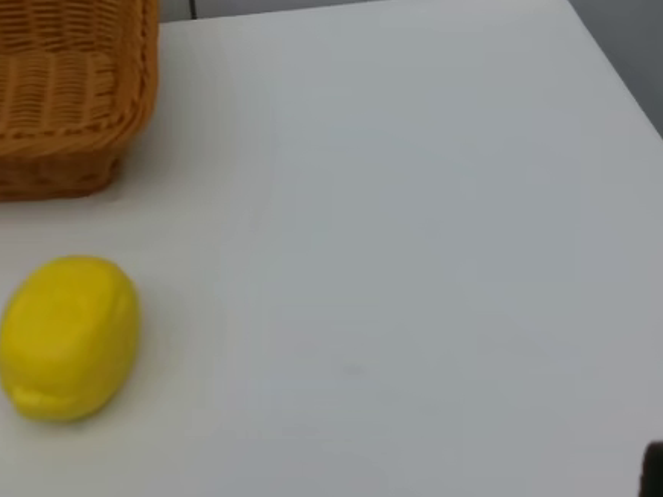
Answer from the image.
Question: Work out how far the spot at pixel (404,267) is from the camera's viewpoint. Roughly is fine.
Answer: 50 centimeters

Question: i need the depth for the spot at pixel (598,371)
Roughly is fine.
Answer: 46 centimeters

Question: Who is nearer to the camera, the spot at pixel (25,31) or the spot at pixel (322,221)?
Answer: The spot at pixel (322,221)

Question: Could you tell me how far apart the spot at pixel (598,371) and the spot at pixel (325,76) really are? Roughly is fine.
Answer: 28 centimeters

